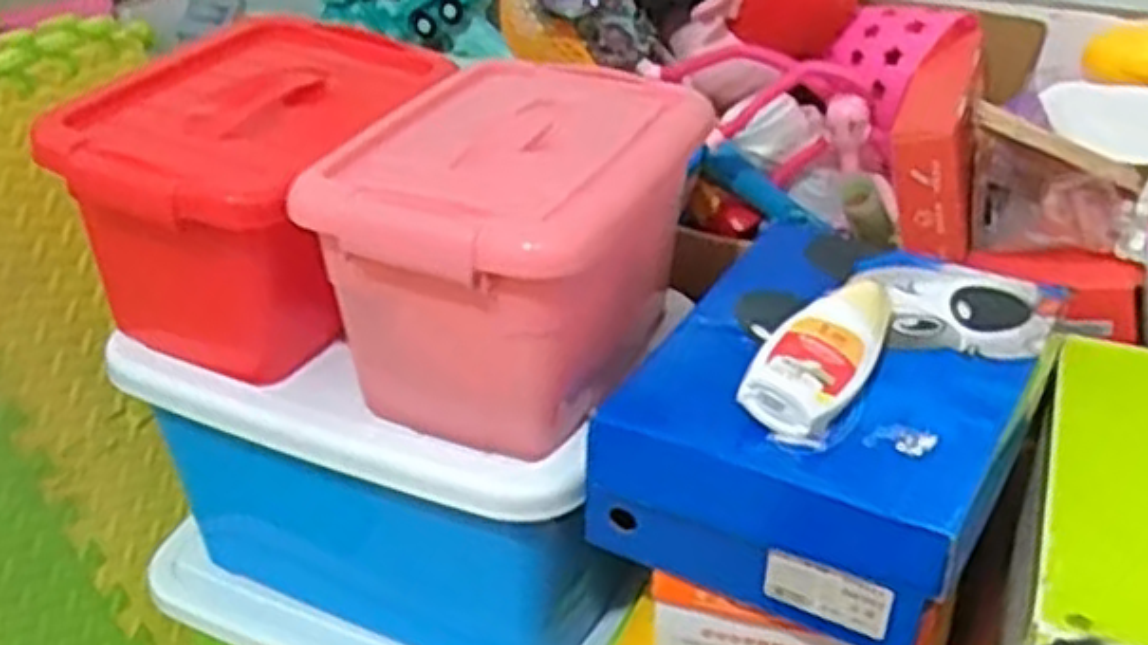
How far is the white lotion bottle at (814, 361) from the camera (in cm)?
69.2
